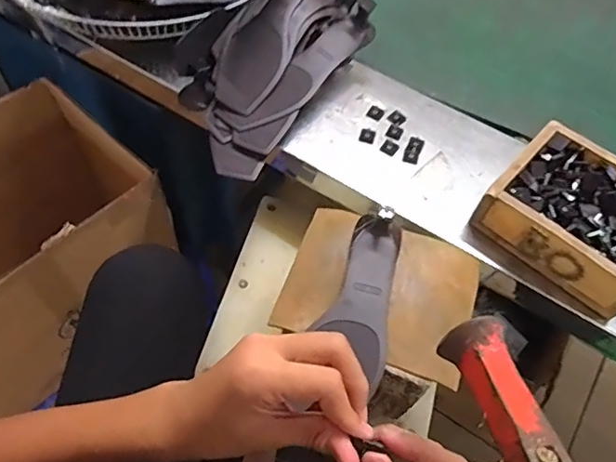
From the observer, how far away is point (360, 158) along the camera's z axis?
2.178 feet

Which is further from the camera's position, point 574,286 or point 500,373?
point 574,286

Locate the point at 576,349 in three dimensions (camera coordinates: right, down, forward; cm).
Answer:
(72.3, 32.1, 143.6)

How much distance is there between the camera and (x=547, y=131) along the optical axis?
2.054 feet

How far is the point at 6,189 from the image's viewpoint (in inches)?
37.96

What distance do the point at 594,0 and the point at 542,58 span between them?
212 mm

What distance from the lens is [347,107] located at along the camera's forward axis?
704mm

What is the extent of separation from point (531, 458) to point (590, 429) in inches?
63.52

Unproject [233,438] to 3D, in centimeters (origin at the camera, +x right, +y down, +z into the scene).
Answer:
(-4.5, 12.4, 30.7)

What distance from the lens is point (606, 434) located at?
60.76 inches

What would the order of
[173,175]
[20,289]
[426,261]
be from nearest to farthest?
[426,261], [20,289], [173,175]

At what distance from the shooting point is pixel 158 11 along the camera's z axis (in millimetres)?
671

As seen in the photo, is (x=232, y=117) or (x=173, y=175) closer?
(x=232, y=117)

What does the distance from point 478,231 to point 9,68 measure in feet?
2.834

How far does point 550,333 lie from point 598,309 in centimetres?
66.6

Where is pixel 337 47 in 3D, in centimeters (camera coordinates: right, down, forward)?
(3.8, -23.9, 70.2)

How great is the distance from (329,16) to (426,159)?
24.0 cm

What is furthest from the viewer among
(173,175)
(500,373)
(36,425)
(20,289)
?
(173,175)

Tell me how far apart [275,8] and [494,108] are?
324 mm

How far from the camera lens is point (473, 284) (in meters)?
0.544

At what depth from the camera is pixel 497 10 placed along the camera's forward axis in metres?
0.876

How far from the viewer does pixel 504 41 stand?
2.708ft

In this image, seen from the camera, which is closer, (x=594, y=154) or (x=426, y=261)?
(x=426, y=261)
